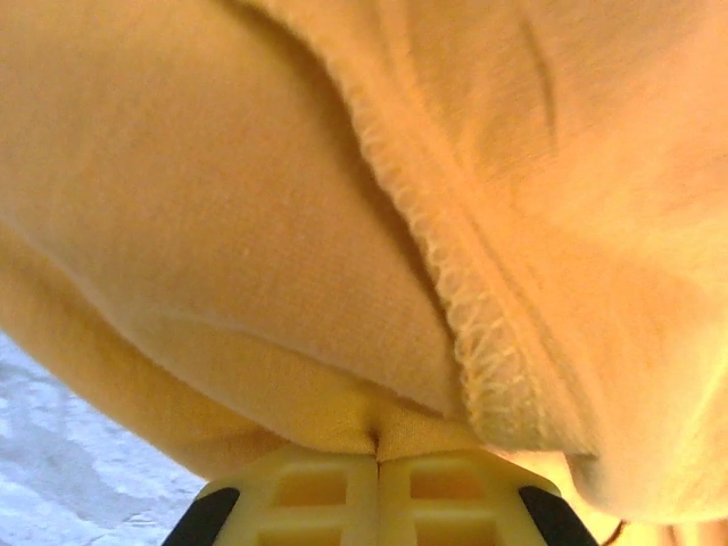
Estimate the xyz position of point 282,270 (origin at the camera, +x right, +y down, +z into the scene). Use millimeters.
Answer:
(-14, -1, 71)

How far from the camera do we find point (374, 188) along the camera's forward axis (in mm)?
72

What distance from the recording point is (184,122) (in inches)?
2.68

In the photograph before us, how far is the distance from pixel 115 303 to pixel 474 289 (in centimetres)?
6.0

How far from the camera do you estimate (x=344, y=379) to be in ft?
0.254

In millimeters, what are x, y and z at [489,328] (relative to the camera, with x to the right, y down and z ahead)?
(20, 9, 75)

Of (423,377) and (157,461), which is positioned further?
(157,461)

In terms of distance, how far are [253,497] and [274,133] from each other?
0.177 feet

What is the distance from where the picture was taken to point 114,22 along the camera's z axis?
0.065m

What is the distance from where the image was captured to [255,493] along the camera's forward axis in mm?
62

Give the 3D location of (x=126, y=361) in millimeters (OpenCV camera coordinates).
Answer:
(-45, 16, 83)

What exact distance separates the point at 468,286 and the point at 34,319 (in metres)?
0.076

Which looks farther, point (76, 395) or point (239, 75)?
point (76, 395)

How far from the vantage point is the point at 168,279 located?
71 mm

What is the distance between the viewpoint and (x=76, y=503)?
0.103 m

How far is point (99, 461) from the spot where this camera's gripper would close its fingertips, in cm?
6.3

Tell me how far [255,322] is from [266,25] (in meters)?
0.046

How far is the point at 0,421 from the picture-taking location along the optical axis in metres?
0.090

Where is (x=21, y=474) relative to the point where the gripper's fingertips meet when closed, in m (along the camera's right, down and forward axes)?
(-0.077, 0.009, 0.003)

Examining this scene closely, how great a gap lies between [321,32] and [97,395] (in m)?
0.077

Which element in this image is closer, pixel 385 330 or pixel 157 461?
pixel 385 330

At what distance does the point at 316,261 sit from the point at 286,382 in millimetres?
23

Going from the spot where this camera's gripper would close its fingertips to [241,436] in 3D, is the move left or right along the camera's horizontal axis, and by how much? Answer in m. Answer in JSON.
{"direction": "left", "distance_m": 0.026}

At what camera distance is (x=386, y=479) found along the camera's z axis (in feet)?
0.215
